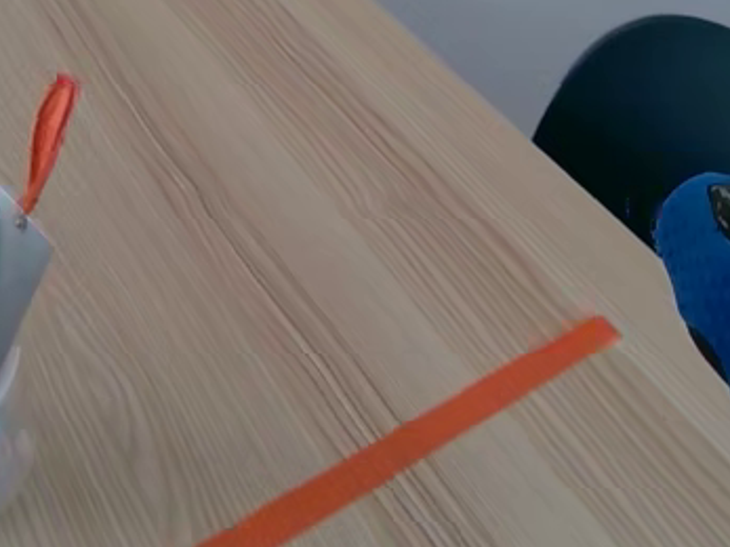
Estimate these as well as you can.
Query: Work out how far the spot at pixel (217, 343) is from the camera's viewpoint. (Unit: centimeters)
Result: About 44.6 cm.
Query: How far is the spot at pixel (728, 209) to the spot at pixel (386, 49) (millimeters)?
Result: About 543 mm.
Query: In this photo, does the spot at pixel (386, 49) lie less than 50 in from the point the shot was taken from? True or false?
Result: true
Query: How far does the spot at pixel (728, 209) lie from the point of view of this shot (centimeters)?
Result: Somewhere near 9.7 cm.
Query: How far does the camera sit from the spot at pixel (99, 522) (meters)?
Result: About 0.386 m from the camera.
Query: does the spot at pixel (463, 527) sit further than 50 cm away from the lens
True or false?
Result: false
